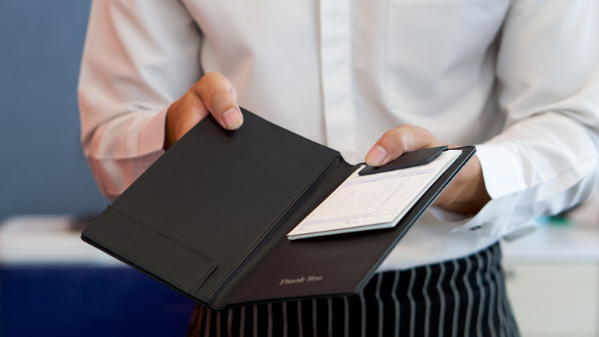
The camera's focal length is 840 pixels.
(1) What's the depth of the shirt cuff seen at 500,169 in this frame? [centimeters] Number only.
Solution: 61.5
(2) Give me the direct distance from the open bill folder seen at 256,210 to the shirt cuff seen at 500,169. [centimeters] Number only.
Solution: 18.2
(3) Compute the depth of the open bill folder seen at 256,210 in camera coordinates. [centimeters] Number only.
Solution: 57.5
